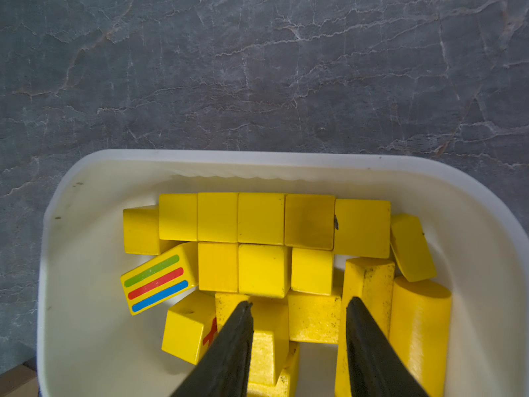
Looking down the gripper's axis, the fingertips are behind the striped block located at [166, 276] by 5.0 cm.
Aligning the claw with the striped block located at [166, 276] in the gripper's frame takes 9.1 cm to the left and 3.0 cm down.
